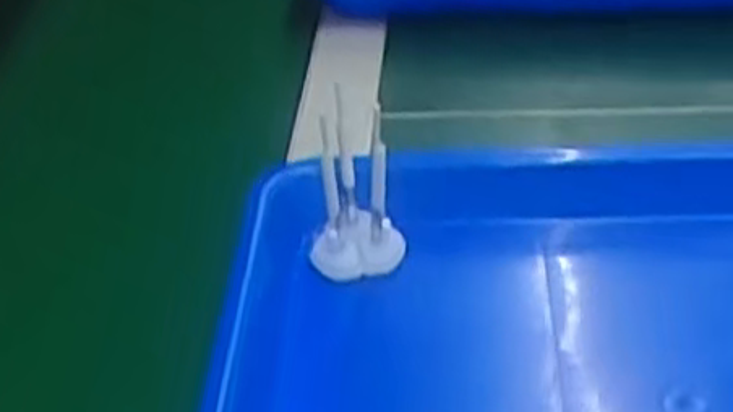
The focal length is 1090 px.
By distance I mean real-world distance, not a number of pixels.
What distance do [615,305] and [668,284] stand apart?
0.090 feet

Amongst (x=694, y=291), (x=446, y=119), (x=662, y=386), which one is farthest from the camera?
(x=446, y=119)

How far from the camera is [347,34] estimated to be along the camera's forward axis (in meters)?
0.602

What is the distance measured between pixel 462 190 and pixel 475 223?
0.049ft

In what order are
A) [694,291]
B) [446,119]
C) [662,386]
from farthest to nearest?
[446,119], [694,291], [662,386]

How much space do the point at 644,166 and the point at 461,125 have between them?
11.3 centimetres

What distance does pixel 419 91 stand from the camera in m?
0.570

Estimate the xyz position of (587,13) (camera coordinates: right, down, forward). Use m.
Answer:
(0.123, -0.107, 0.608)

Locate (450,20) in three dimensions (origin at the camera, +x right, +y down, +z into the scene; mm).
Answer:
(47, -105, 616)

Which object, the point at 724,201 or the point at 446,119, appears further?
the point at 446,119

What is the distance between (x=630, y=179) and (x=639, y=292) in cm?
5.4

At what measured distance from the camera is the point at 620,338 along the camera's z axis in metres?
0.413

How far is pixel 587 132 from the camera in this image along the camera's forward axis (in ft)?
1.757

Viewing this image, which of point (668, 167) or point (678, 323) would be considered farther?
point (668, 167)

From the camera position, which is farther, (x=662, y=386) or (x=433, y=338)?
(x=433, y=338)

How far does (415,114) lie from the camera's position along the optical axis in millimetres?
553

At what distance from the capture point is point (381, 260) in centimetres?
44.8

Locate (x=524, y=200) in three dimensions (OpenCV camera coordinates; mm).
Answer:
(68, -2, 471)

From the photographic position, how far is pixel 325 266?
44.6cm

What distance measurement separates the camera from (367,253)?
44.5 centimetres

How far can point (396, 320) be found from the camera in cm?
44.8

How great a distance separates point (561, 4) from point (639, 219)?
7.18 inches

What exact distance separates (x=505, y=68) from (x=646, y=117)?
85 millimetres
